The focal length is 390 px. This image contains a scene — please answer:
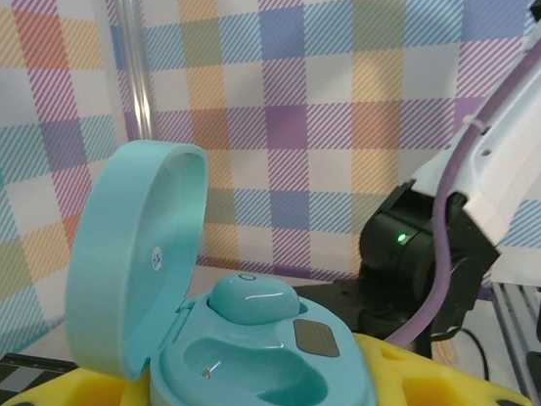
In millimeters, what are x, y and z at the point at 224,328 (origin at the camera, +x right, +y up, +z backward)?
(-9, -26, -77)

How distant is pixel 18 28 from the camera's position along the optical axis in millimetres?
611

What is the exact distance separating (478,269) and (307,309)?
203 millimetres

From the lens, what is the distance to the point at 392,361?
0.07 m

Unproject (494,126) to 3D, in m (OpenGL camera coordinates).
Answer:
(0.154, 0.052, -0.269)

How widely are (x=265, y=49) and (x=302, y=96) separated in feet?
0.39

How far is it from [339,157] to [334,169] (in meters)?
0.03

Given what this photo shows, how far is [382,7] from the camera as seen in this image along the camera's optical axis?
26.52 inches

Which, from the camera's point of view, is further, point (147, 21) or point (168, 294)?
point (147, 21)

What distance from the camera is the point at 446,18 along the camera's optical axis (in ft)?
2.12

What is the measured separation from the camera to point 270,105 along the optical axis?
0.79 metres

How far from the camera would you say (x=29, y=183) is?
0.64 meters

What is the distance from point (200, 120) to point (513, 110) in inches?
26.72

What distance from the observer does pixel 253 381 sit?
0.07 m

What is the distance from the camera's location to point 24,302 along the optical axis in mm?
632

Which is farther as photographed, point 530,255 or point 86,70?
point 86,70

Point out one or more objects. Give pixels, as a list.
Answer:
- case (265, 396)

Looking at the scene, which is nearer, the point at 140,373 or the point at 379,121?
the point at 140,373
